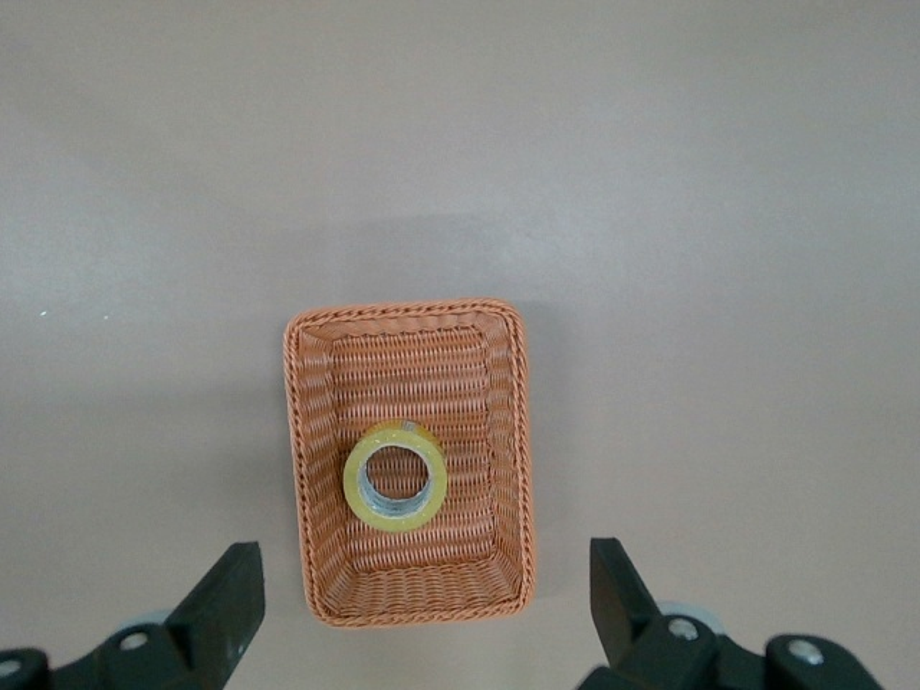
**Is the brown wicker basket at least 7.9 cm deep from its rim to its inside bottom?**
no

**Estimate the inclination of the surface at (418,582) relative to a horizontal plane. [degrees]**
64

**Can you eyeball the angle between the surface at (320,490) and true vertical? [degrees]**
23

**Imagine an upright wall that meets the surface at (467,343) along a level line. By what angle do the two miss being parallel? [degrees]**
86

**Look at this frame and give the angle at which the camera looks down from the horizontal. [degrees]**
85

